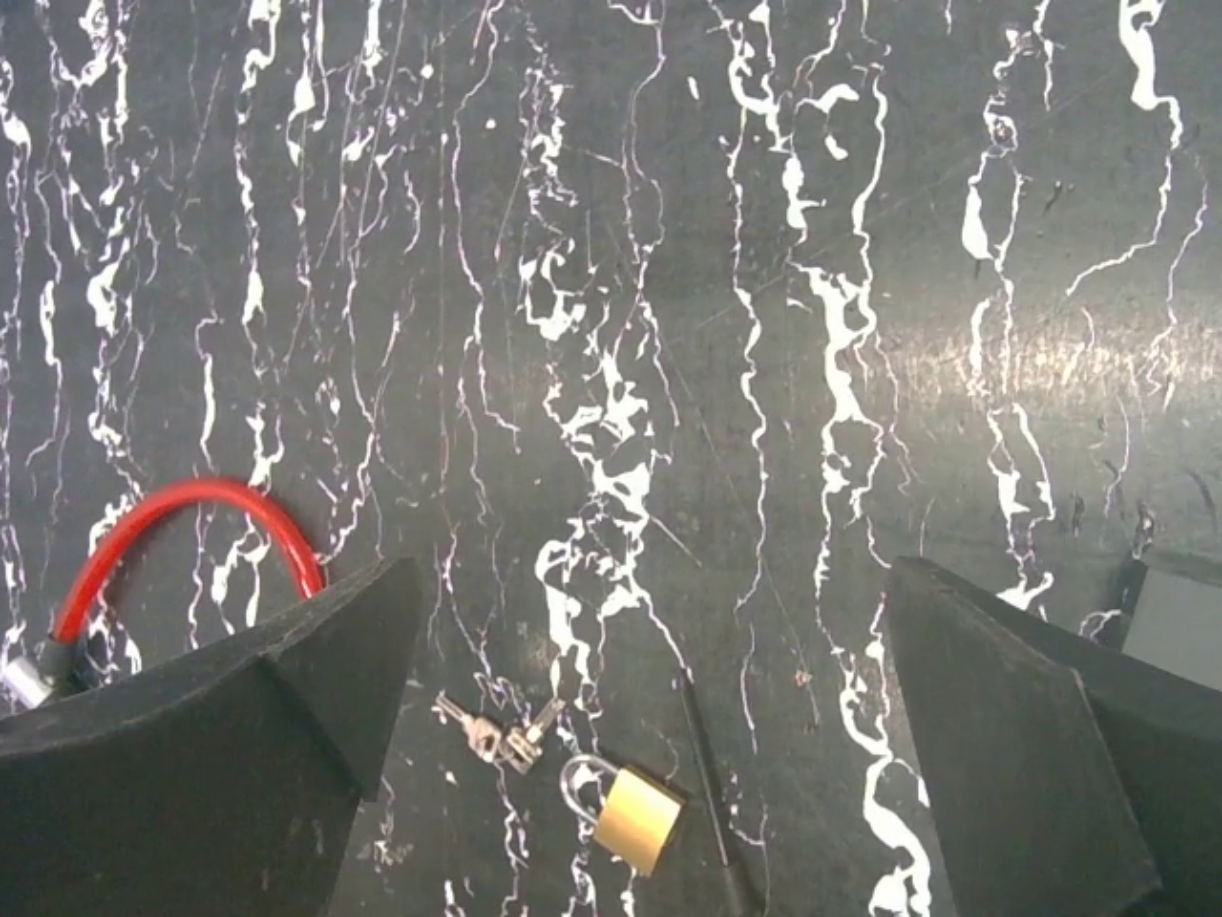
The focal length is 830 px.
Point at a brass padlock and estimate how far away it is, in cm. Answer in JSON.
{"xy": [636, 816], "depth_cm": 35.5}
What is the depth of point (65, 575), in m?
0.516
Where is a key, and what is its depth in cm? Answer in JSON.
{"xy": [480, 726], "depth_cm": 39.3}
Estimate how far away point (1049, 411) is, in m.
0.303
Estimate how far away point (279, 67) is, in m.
0.442
